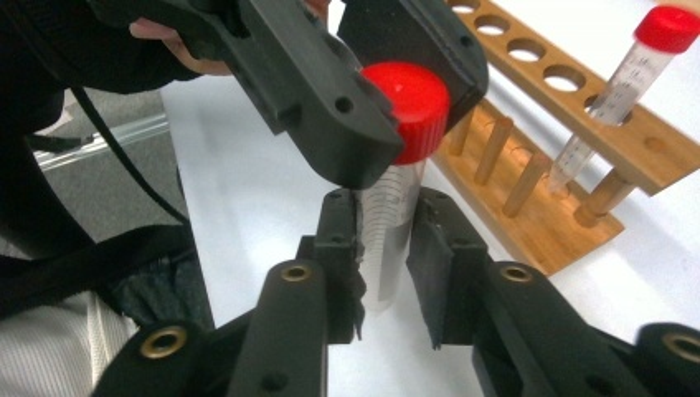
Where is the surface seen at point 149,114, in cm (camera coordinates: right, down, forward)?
(-71.2, -29.5, 127.1)

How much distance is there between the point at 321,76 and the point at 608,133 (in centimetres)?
17.7

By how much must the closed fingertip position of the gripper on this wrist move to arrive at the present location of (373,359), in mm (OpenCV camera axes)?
(5, 86, 94)

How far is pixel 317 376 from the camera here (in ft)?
0.150

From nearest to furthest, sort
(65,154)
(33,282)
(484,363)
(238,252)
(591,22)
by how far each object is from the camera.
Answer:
(484,363) → (238,252) → (33,282) → (591,22) → (65,154)

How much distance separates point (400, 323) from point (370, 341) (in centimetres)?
2.1

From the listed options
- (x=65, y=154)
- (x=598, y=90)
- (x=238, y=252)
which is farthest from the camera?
(x=65, y=154)

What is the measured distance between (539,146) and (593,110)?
101 mm

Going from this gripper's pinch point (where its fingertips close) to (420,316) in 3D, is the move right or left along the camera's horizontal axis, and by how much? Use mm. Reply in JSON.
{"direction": "right", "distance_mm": 34}

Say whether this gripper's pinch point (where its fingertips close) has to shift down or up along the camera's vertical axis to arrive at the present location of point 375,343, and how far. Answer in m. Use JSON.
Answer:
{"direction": "down", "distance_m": 0.079}

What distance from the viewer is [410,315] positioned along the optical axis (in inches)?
8.60

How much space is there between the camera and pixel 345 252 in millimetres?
73

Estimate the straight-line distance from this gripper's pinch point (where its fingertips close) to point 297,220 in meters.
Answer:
0.153

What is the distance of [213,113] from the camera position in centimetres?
32.2

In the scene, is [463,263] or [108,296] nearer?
[463,263]

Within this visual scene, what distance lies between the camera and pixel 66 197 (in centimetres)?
110.7

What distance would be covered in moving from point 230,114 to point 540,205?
0.260 meters

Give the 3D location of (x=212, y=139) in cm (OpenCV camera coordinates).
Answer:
(-11.7, -5.0, 30.5)

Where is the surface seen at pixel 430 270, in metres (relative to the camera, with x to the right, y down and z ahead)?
(0.019, 0.017, 0.083)

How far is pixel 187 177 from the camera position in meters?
0.285

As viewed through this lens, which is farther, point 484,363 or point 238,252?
point 238,252

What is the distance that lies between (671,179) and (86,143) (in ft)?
4.865

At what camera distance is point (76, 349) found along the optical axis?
244 mm

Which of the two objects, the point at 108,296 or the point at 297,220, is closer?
the point at 297,220

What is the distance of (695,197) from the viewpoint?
250 mm

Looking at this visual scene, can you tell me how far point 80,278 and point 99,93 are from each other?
1.377m

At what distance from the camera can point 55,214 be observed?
14.91 inches
